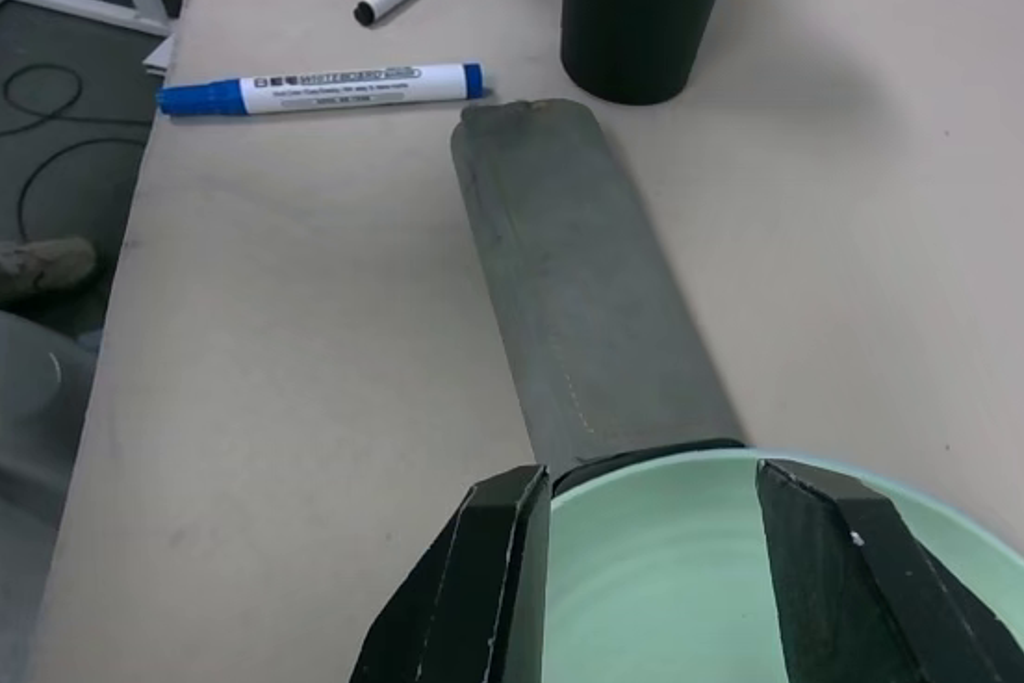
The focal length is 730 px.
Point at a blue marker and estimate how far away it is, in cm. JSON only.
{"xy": [321, 93], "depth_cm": 25.8}
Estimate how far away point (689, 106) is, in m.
0.284
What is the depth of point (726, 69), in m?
0.298
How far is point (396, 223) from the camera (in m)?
0.238
